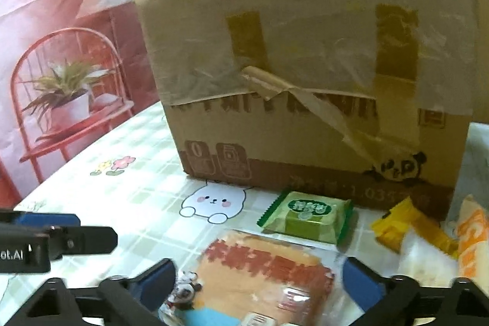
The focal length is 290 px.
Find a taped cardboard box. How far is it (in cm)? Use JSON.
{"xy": [311, 78], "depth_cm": 19.9}
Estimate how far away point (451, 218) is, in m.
0.222
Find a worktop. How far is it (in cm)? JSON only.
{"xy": [133, 202], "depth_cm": 31.6}
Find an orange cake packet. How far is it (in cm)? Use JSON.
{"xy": [269, 279], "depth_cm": 12.2}
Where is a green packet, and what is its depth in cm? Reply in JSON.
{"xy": [308, 217], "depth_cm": 22.9}
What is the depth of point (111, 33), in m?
0.772
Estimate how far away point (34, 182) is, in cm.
78.4
